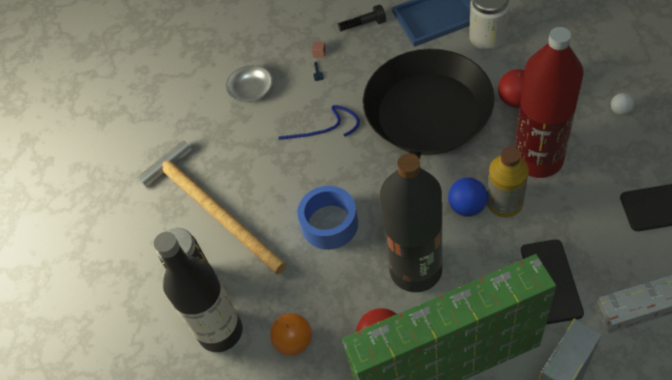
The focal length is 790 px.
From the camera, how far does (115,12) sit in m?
1.729

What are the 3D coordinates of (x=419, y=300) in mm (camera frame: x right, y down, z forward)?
(135, 179, 1283)

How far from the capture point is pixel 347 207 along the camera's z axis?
1.365 metres

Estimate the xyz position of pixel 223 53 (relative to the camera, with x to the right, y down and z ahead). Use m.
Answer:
(-0.229, -0.278, 1.626)

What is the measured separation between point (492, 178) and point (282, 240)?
373mm

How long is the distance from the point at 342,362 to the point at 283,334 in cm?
10.6

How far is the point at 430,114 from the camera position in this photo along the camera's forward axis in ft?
4.846

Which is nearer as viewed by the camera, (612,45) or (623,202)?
(623,202)

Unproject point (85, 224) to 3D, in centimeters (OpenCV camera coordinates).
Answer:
(-45.1, 6.3, 143.9)

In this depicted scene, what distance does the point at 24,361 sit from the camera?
4.290 ft

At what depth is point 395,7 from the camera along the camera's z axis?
63.85 inches

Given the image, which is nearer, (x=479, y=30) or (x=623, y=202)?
(x=623, y=202)

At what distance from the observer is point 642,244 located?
4.232ft

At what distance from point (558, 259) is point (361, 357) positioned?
1.431 feet

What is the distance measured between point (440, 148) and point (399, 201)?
0.373 metres

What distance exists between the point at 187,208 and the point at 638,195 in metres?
0.785

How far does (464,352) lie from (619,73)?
68.2 cm

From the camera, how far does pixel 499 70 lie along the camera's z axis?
1.520 m

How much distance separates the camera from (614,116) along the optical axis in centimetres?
143.2

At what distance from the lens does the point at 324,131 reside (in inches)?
58.36
